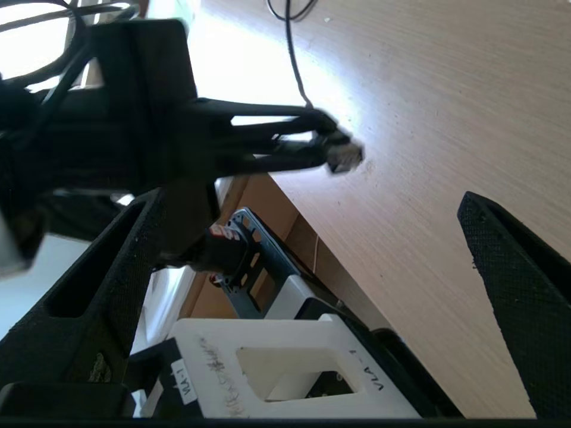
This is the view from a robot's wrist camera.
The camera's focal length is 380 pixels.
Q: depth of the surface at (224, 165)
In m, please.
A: 0.187 metres from the camera.
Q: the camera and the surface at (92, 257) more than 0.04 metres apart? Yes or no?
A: yes
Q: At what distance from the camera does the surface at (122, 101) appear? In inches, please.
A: Roughly 7.2 inches from the viewpoint.
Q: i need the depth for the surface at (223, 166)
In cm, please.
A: Estimated at 18.7 centimetres.
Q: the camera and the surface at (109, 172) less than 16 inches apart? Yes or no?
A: yes
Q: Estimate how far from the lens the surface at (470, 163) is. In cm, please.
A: Close to 39.8 centimetres.
